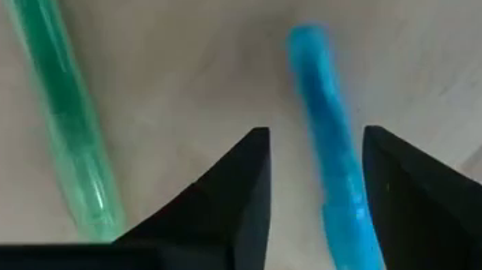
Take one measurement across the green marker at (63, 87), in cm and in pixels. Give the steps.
Actual size ≈ 1.0 cm
Endpoints: (40, 95), (83, 82)
Size in the image = √((83 - 40)² + (95 - 82)²) = 45 px
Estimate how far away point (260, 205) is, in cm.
7.8
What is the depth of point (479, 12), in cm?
11.5
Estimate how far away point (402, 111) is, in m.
0.12
